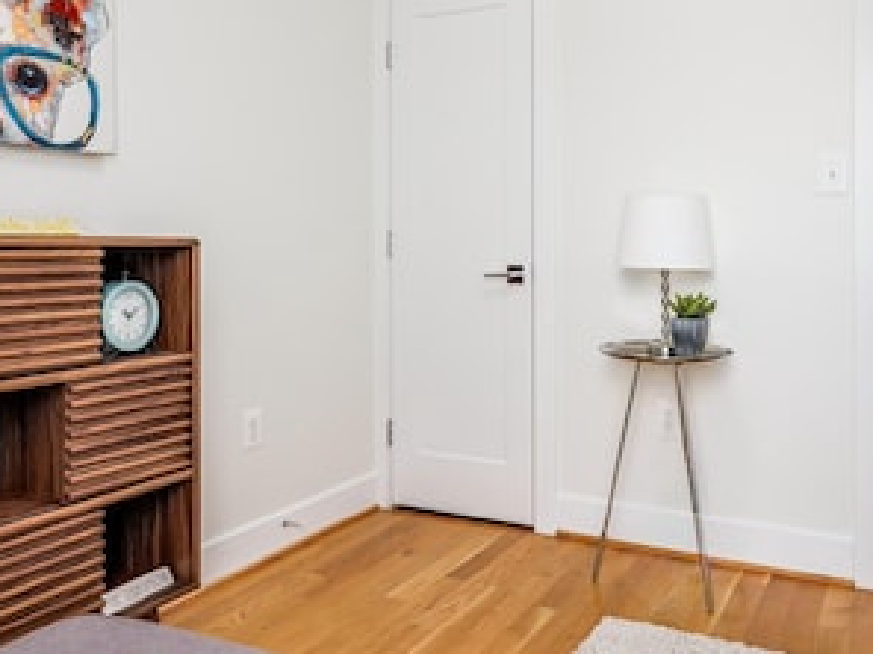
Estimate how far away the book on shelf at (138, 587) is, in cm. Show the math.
Endpoints: (101, 611), (175, 577)
Physical size ≈ 19.2 cm
Size in pixels = √((175 - 101)² + (611 - 577)²) = 81 px
Focal length ≈ 890 px
Depth = focal length · physical size / size in pixels = 890 · 19.2 / 81 = 211.0 cm
